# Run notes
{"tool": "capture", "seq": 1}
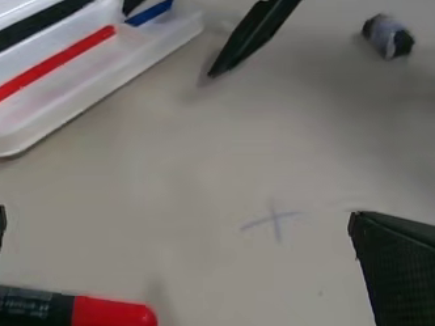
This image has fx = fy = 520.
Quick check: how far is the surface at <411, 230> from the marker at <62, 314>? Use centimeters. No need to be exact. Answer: 14 centimeters
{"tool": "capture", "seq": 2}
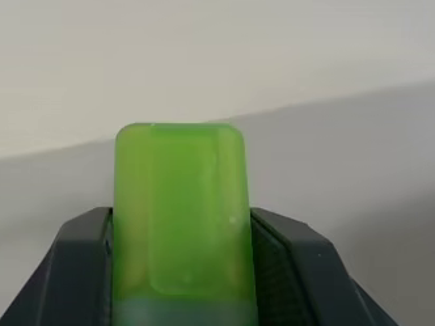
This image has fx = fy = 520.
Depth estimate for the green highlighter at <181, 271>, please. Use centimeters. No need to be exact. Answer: 8 centimeters
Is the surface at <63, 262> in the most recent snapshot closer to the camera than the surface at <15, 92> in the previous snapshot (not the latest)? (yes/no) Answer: yes
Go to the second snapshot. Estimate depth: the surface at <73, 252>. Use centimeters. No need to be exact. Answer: 7 centimeters
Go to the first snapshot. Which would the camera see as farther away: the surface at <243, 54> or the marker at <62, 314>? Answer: the surface at <243, 54>
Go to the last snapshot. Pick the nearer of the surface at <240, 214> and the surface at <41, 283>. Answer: the surface at <41, 283>
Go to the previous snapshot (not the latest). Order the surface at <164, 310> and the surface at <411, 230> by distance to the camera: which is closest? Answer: the surface at <411, 230>
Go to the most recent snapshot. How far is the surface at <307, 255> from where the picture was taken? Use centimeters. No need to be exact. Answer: 8 centimeters
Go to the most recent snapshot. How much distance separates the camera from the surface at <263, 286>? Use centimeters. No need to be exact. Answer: 8 centimeters
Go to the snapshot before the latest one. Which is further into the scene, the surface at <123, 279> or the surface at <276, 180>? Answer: the surface at <276, 180>
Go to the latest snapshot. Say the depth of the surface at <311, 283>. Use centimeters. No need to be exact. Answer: 7 centimeters
